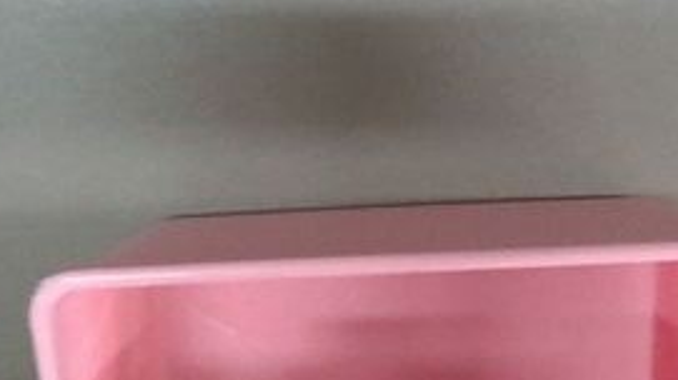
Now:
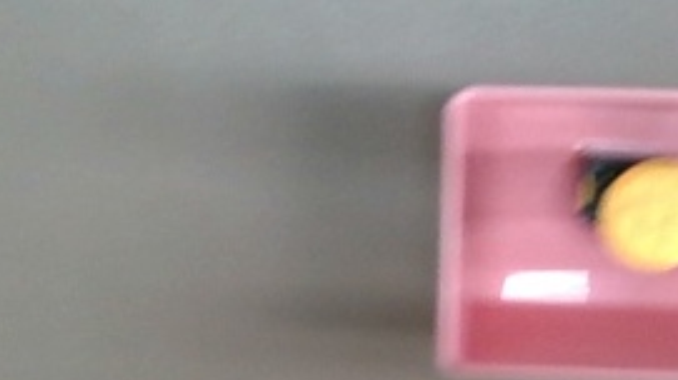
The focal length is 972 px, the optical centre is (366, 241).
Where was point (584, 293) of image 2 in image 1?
out of view
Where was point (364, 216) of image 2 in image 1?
out of view
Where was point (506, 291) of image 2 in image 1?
out of view
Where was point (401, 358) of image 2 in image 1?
out of view
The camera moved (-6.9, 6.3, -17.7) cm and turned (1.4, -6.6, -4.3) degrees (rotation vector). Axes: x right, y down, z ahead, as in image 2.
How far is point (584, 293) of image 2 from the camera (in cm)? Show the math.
Same point in image 1: out of view, so can't triangulate
Depth by eye ≈ 43.2 cm
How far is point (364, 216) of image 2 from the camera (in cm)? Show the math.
Same point in image 1: out of view, so can't triangulate
Depth by eye ≈ 43.1 cm
